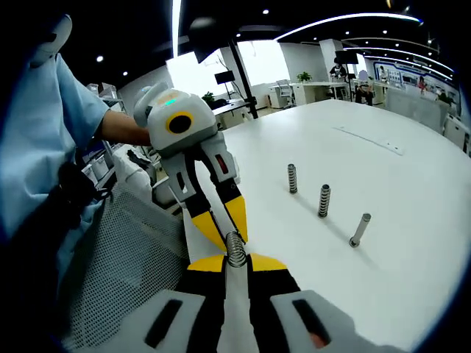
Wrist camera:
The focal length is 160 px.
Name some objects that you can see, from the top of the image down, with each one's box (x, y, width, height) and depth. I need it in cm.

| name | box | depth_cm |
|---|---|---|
| black monitor | [215, 71, 20, 14] | 338.3 |
| green potted plant | [297, 71, 15, 11] | 321.3 |
| gray mesh chair | [277, 79, 19, 30] | 362.4 |
| white desk | [291, 82, 57, 23] | 300.8 |
| white desk | [269, 85, 19, 24] | 402.7 |
| green potted plant | [202, 91, 13, 16] | 271.6 |
| white desk | [213, 99, 36, 30] | 276.2 |
| metal pin | [350, 213, 22, 35] | 15.6 |

